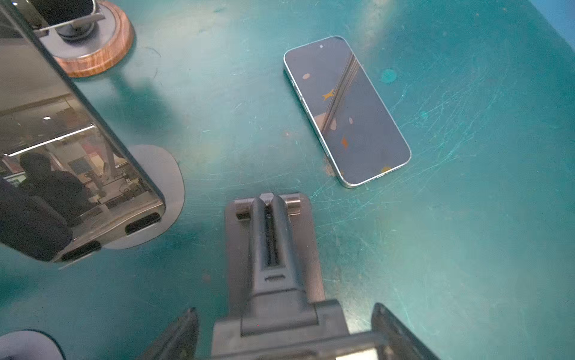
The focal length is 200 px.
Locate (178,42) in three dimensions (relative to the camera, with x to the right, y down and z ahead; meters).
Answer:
(-0.113, -0.157, 0.217)

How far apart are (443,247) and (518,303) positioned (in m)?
0.065

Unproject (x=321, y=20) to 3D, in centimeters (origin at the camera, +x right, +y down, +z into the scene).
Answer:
(4.4, -19.3, 23.4)

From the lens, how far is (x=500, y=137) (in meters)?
0.198

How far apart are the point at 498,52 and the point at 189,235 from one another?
0.374 meters

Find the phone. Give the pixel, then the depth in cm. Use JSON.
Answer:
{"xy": [346, 112], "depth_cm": 19.5}

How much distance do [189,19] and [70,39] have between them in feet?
0.365

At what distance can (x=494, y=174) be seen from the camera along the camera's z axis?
187mm

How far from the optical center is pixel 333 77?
20.4 cm

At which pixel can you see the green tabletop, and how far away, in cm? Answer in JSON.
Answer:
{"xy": [466, 218], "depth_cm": 17.4}

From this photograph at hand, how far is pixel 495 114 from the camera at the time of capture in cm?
20.5

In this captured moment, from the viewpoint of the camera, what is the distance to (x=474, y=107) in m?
0.207

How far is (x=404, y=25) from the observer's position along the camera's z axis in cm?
23.6

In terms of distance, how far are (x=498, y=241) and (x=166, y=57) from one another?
0.352 m

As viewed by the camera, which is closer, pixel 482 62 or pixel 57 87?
pixel 57 87

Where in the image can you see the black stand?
(270,249)

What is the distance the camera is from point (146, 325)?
144 mm

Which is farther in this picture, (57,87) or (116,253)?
(116,253)

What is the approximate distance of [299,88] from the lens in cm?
19.8

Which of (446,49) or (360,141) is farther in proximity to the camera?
(446,49)
